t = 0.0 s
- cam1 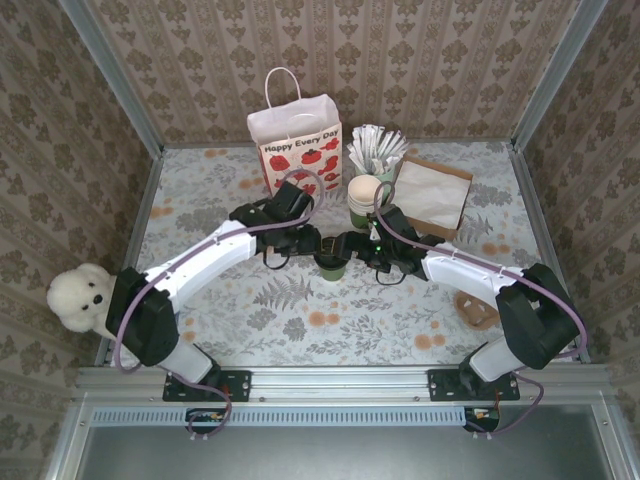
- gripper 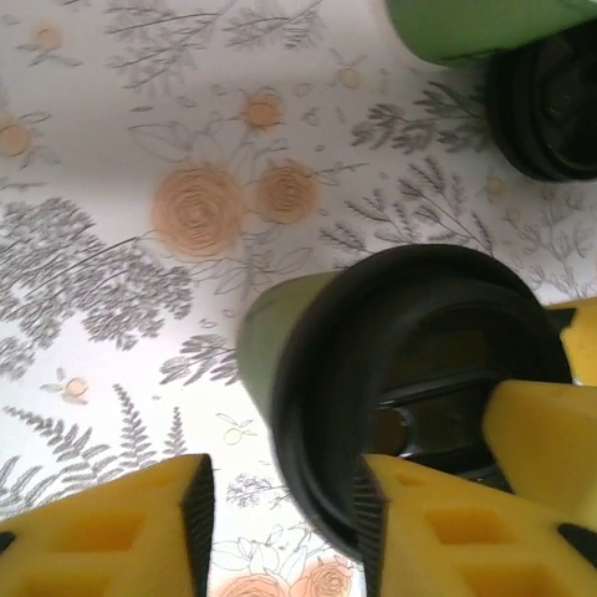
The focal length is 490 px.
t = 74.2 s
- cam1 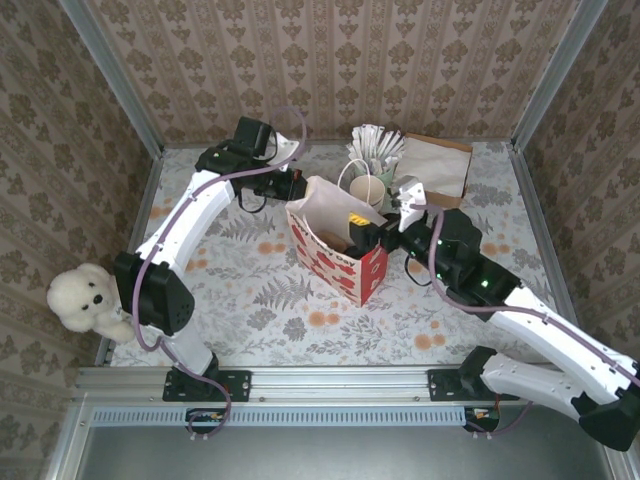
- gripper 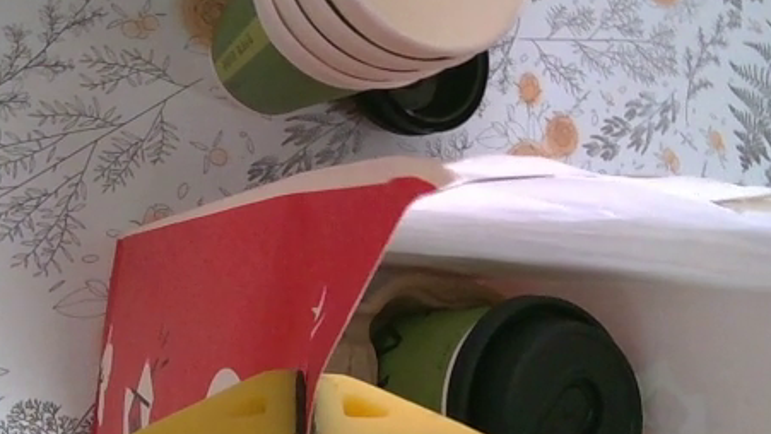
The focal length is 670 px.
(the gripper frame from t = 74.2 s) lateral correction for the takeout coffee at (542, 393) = right
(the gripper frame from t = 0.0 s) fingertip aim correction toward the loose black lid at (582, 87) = 6.2 inches to the right / 2.4 inches up
